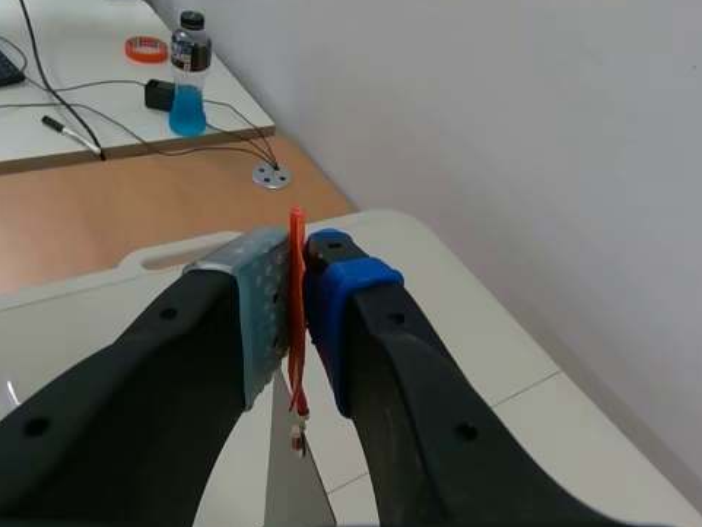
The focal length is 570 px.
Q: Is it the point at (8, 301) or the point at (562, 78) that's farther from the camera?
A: It would be the point at (562, 78).
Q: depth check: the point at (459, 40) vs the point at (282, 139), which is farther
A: The point at (282, 139) sits farther back.
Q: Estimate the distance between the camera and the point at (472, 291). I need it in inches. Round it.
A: Around 24 inches.
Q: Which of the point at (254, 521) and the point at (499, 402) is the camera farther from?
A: It would be the point at (499, 402).
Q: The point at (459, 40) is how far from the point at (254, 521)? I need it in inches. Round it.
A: Around 24 inches, point to point.
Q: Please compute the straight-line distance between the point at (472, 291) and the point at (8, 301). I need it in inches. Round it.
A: 17 inches
